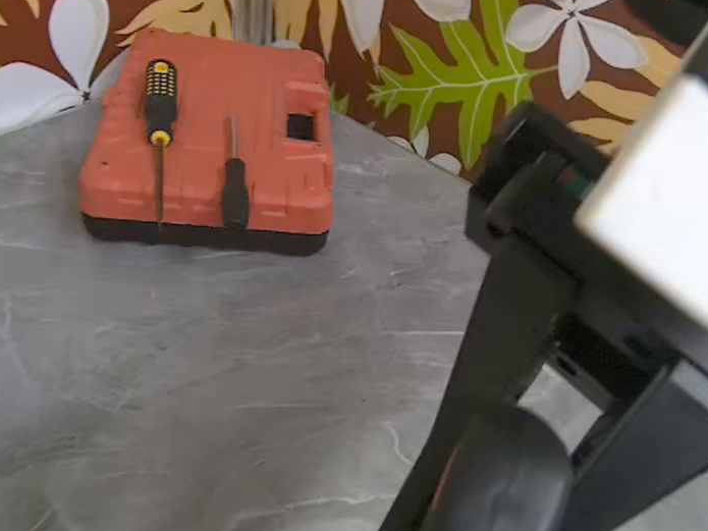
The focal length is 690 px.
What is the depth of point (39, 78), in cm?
65.9
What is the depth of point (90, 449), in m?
0.411
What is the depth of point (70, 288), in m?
0.501
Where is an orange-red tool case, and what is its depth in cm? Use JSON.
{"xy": [265, 86], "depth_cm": 66.2}
